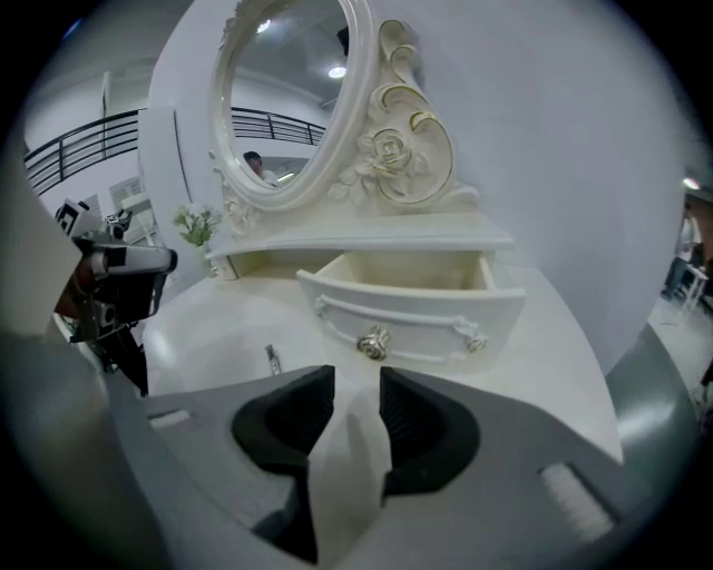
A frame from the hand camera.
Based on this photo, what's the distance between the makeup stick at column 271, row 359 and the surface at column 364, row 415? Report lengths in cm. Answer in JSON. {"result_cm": 11.9}
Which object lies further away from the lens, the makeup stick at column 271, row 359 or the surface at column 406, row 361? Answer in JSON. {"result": "makeup stick at column 271, row 359"}
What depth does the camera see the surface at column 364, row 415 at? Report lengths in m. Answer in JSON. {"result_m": 0.110}
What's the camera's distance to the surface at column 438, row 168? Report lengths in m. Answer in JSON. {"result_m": 0.198}
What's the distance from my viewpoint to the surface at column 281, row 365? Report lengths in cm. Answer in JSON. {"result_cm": 16.1}
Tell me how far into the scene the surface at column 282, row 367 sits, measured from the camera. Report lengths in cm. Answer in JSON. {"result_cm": 15.9}
